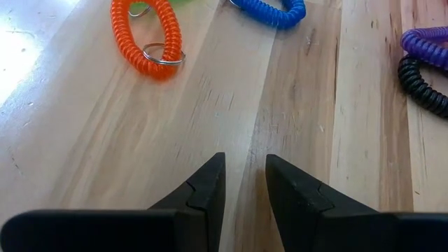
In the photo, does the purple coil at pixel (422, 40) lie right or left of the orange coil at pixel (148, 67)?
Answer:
right
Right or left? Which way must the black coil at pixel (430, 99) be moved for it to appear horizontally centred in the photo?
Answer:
left
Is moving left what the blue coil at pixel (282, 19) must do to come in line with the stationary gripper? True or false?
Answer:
true
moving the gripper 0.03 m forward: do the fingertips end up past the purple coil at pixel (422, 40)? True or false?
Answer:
false
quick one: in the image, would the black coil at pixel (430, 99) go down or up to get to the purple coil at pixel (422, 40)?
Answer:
up
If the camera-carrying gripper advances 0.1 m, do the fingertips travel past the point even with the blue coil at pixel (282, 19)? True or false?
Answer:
true
